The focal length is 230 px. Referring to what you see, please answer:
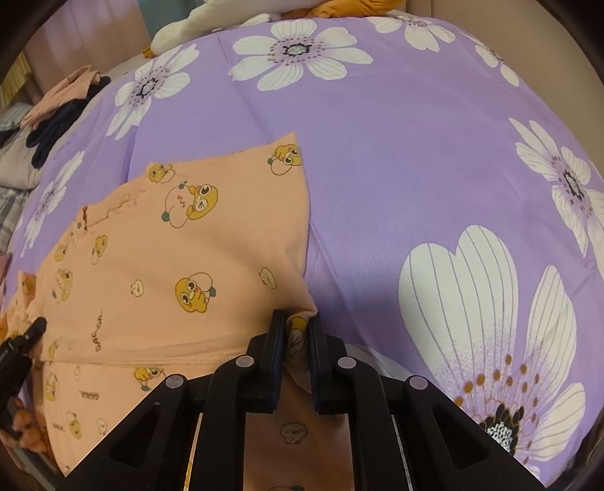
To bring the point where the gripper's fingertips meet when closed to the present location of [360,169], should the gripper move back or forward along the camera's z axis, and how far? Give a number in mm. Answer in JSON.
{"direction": "forward", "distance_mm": 23}

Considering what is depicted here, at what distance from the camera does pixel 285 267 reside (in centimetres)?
12.0

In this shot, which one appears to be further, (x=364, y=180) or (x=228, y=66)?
(x=228, y=66)

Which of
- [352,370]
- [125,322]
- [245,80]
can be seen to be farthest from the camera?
[245,80]

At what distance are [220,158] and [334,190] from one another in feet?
0.324

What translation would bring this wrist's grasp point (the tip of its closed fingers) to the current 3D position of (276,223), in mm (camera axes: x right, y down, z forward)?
(-15, -57, 2)

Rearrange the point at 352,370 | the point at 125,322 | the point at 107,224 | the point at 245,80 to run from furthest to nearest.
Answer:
1. the point at 245,80
2. the point at 107,224
3. the point at 125,322
4. the point at 352,370

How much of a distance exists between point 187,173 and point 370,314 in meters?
0.168

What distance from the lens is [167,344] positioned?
4.41 inches

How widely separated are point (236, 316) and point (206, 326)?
0.059ft

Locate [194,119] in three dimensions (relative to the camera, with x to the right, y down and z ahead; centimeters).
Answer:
(-12.9, -17.0, 22.2)

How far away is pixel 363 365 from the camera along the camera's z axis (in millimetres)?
75

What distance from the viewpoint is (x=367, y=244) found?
12.6 centimetres

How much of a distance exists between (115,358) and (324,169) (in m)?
0.198

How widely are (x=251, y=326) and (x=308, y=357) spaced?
33mm

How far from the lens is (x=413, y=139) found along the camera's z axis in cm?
16.4

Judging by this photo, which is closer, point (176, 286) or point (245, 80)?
point (176, 286)

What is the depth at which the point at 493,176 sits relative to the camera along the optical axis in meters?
0.139

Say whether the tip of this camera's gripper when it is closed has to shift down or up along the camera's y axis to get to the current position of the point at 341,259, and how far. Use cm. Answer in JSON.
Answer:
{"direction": "up", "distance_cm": 3.7}

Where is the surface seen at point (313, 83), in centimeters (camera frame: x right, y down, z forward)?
(1.5, -21.5, 22.5)

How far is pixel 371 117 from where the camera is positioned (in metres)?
0.182

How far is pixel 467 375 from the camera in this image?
0.281 feet

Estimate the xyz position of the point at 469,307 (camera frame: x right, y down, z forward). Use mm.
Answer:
(92, 26, 101)

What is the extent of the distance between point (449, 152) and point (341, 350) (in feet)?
0.599

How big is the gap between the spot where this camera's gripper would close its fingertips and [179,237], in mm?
97

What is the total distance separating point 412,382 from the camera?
0.214ft

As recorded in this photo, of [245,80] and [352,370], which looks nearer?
[352,370]
